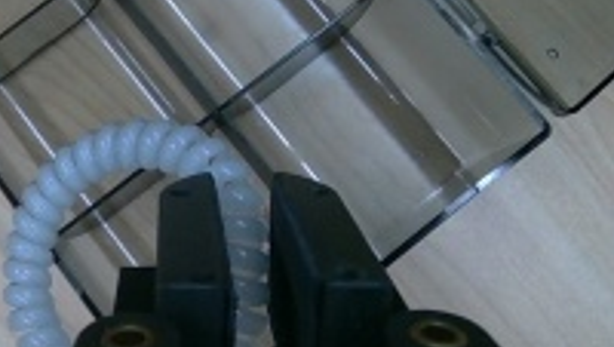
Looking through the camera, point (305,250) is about 0.083 meters away.
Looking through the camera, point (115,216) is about 0.211 meters away.
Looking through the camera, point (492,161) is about 0.199 meters away.
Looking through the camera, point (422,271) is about 0.222 meters away.
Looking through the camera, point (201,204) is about 0.095 meters away.
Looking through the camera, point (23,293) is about 0.106 meters away.
